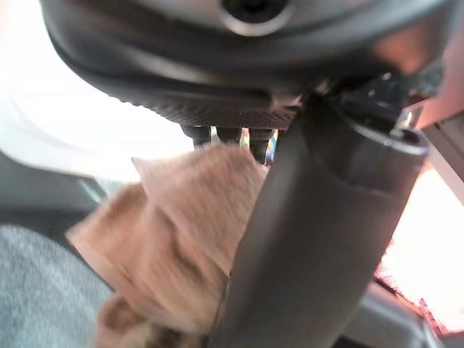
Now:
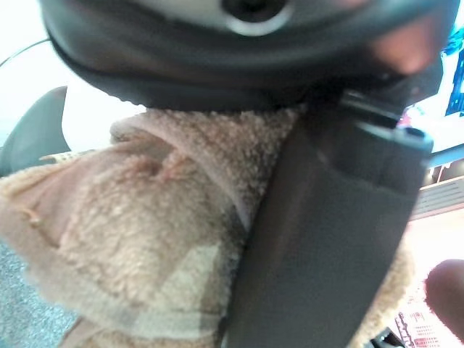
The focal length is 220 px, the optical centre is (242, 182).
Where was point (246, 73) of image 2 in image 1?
on the gripper
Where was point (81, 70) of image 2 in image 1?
on the gripper
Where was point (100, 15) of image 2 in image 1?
on the gripper
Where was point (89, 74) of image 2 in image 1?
on the gripper
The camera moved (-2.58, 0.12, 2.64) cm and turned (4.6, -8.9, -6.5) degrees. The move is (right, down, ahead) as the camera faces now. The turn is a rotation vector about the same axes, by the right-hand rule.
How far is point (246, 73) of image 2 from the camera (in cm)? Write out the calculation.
Match in image 1: it moves with the camera, so can't triangulate
Depth ≈ 5.4 cm
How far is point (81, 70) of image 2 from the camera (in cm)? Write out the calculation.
Match in image 1: it moves with the camera, so can't triangulate
Depth ≈ 6.0 cm
